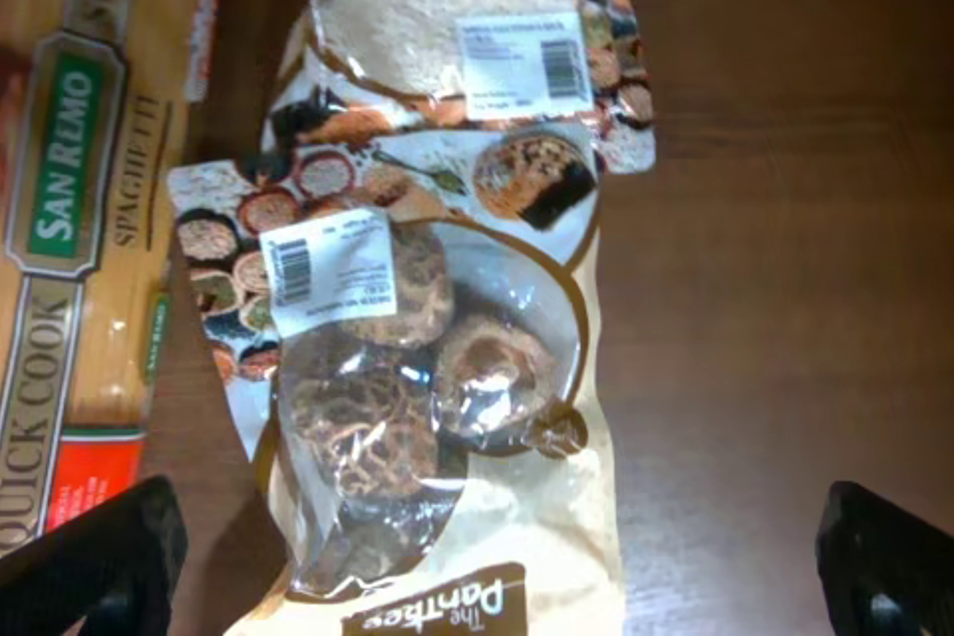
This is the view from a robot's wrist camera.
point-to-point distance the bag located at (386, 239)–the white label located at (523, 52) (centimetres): 9.0
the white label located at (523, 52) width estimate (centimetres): 4.8
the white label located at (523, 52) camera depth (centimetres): 24.8
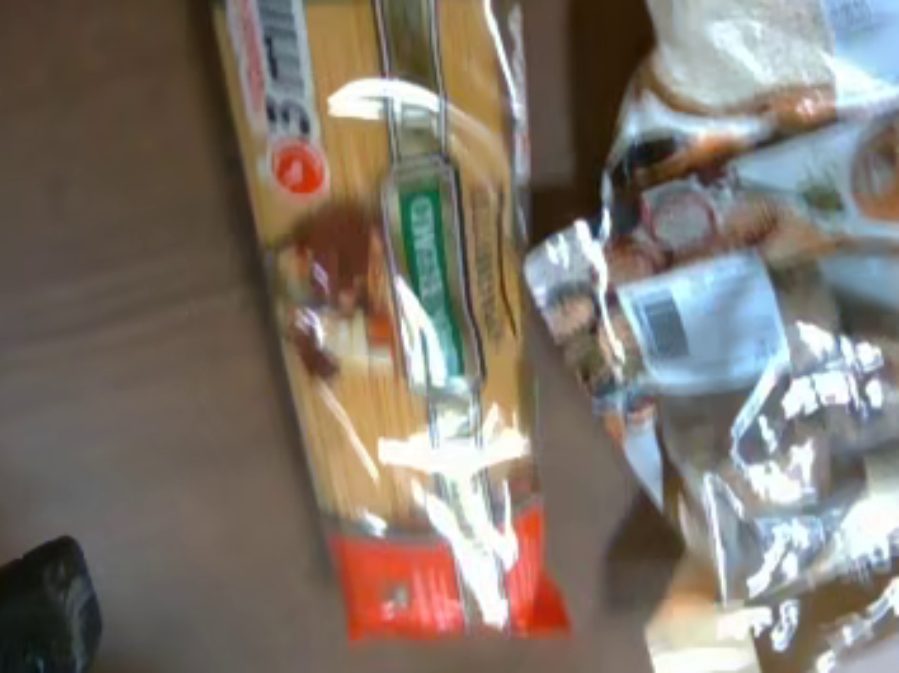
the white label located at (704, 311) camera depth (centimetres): 27.3
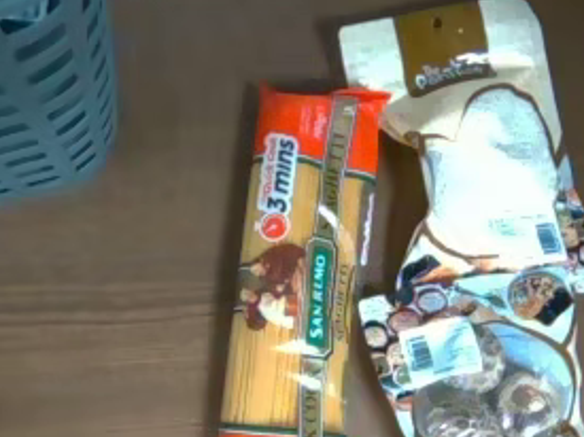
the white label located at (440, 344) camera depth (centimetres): 46.5
